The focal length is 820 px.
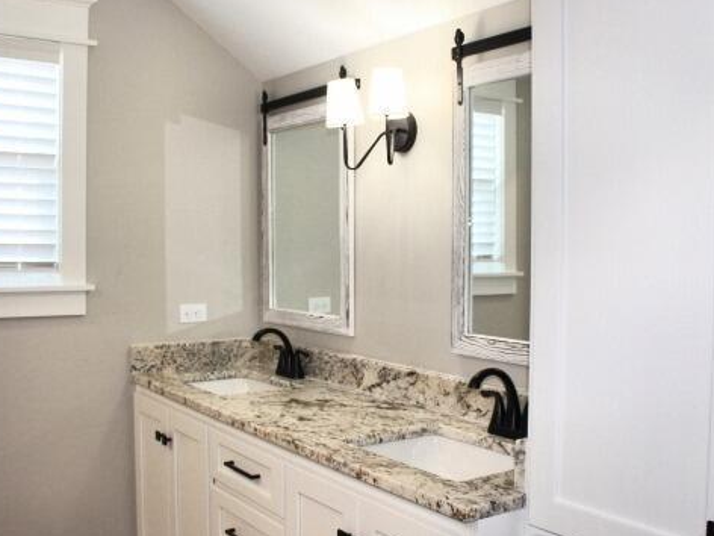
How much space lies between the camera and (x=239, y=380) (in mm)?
3434

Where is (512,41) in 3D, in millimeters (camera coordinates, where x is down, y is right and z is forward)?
(-648, 444, 2363)

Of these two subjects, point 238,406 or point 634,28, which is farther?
point 238,406

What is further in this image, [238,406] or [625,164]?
[238,406]

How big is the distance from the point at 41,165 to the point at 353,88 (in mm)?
1279

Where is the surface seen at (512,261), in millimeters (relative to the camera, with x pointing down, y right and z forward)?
(-20, 457, 2420)

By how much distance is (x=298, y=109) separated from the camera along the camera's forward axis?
3.35 meters

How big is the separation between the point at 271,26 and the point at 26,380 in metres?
1.67

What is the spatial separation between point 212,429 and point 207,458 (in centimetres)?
11

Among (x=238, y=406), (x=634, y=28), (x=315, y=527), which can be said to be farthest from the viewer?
(x=238, y=406)

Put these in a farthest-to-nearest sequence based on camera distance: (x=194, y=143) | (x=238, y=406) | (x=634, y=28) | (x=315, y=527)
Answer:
(x=194, y=143)
(x=238, y=406)
(x=315, y=527)
(x=634, y=28)

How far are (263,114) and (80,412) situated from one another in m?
1.46

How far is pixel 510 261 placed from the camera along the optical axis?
2424 mm

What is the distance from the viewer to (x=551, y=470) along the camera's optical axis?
167 cm

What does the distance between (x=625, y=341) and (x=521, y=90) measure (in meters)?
1.08

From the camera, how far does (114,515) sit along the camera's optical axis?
3342 mm

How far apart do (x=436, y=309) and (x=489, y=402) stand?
39 cm

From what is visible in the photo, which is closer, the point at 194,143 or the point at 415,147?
the point at 415,147

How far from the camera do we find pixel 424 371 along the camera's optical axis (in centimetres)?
271

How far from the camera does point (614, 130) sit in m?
1.54

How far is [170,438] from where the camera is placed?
9.89 ft

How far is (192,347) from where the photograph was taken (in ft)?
11.3

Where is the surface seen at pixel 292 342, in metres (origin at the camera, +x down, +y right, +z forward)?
(0.32, -0.27, 3.45)
